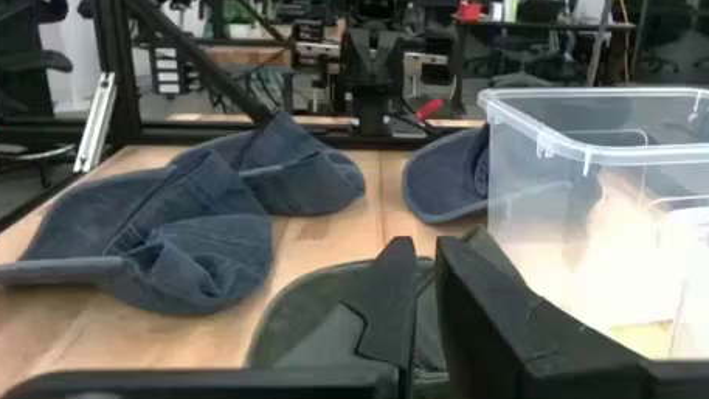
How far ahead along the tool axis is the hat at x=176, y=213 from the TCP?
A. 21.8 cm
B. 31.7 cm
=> B.
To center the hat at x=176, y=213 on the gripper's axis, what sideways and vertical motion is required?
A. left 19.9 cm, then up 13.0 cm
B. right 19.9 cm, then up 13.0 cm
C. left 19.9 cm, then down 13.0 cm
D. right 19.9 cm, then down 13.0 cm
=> C.
